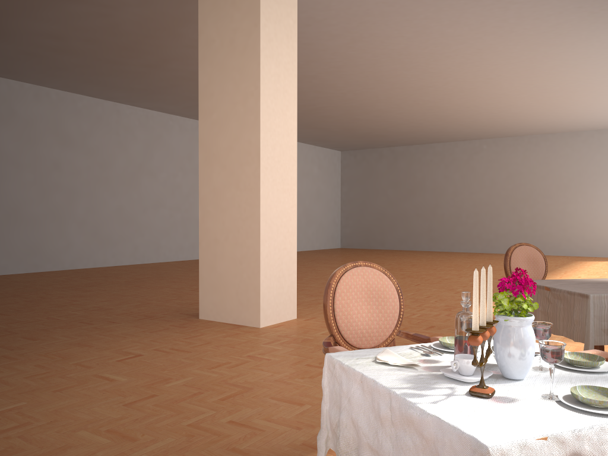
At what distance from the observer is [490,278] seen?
4.46 feet

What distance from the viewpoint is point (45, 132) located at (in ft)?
37.4

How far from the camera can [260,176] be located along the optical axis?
5.43 metres

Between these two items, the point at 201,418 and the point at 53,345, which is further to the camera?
the point at 53,345

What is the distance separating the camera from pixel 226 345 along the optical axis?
4.69 meters

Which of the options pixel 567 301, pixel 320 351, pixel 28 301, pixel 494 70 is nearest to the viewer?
pixel 567 301

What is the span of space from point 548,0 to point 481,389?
712 cm

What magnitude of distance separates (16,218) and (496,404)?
38.2 feet

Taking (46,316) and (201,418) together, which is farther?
(46,316)

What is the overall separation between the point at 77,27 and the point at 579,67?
8759 mm

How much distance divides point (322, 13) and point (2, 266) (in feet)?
26.7

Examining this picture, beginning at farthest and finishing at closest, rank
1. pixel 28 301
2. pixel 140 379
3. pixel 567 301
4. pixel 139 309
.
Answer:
pixel 28 301 → pixel 139 309 → pixel 140 379 → pixel 567 301

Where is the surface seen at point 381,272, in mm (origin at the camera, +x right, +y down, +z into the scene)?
(351, 171, 2386)

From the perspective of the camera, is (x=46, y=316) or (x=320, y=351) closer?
(x=320, y=351)

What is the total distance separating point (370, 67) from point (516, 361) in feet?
30.1

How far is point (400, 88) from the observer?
1147cm

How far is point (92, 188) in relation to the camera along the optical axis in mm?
12389

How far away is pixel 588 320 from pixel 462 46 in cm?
670

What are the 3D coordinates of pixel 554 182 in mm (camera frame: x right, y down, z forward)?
(8207, -1696, 17225)

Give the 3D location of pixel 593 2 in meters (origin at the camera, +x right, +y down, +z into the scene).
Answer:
(3.81, -3.05, 6.92)

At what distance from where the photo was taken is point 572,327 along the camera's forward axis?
329 cm

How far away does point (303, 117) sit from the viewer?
14642mm

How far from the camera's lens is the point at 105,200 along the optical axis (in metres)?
12.7
